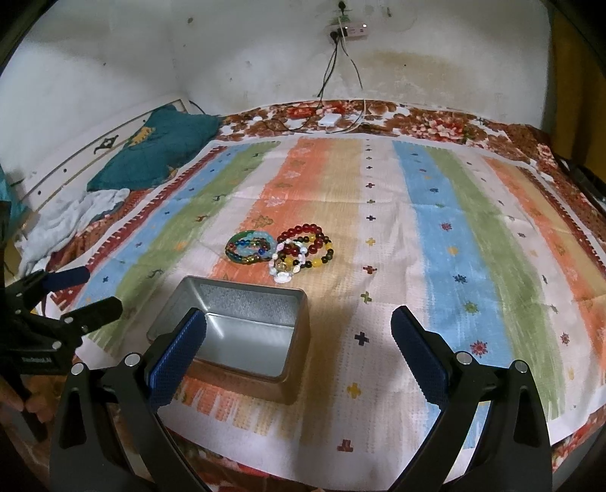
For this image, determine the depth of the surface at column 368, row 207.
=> around 415 mm
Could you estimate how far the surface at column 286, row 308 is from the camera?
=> around 233 mm
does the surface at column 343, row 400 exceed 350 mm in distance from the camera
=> no
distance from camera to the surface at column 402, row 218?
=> around 377 mm
